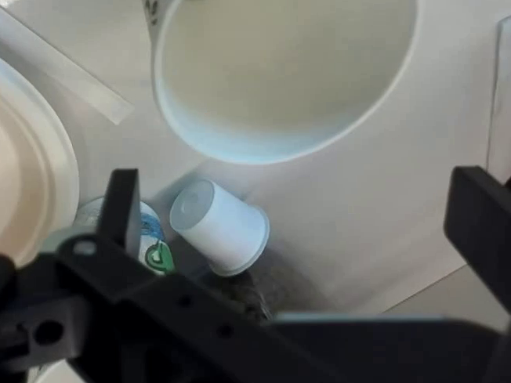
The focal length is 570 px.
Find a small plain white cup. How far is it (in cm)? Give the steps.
Location: (221, 223)
Edge pixels: (187, 187), (256, 260)
Span in the image = √((256 − 187)² + (260 − 187)²) = 100 px
Physical span ≈ 6.2 cm
Distance = focal length × physical span ÷ span in the image = 570 × 6.2 ÷ 100 = 35.3 cm
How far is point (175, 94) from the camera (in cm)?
18.6
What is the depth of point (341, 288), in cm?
49.8
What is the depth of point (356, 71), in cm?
20.5
